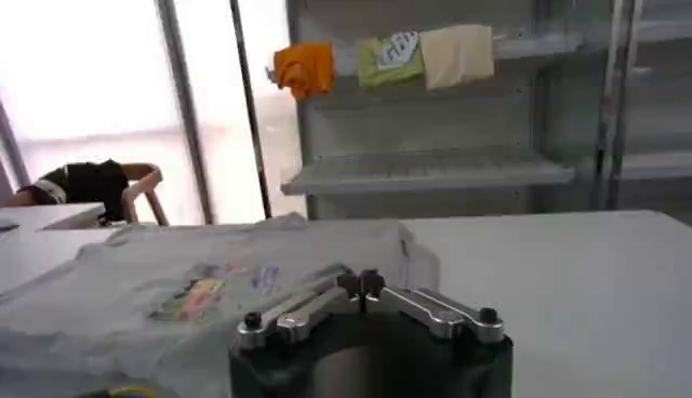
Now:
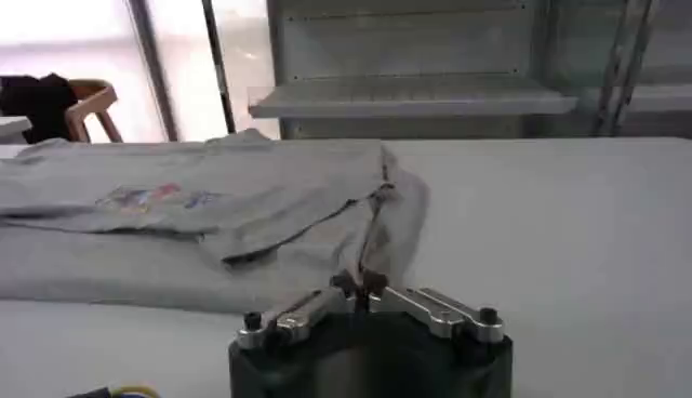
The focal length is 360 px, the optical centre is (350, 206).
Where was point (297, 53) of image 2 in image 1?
[322, 136]
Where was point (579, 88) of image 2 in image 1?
[575, 158]
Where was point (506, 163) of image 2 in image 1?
[504, 237]
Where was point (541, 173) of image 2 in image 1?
[532, 245]
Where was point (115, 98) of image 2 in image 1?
[160, 179]
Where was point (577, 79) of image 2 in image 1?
[573, 152]
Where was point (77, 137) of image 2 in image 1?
[130, 216]
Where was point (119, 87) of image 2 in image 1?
[164, 168]
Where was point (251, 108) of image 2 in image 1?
[283, 186]
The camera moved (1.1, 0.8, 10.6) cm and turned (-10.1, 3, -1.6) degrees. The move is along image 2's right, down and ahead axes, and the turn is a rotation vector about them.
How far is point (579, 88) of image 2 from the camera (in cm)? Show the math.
Same point in image 1: (575, 158)
Lens distortion: small
With the camera's turn undone = (575, 158) rotated by (10.1, -3, 1.6) degrees = (560, 100)
Shift in x = 560 - 579 = -19 px
Pixels from centre = 560 - 350 = 210 px
Depth = (focal length · move right - pixels from centre · move ahead) / shift = (360 · 1.1 - 210 · 10.6) / (-19) = (396 - 2226) / (-19) = -1830 / (-19) = 96.3 cm
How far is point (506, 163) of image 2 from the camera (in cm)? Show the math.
Same point in image 1: (504, 237)
Lens distortion: small
With the camera's turn undone = (504, 237) rotated by (10.1, -3, 1.6) degrees = (482, 177)
Shift in x = 482 - 506 = -24 px
Pixels from centre = 482 - 350 = 132 px
Depth = (focal length · move right - pixels from centre · move ahead) / shift = (360 · 1.1 - 132 · 10.6) / (-24) = (396 - 1399.2) / (-24) = -1003.2 / (-24) = 41.8 cm
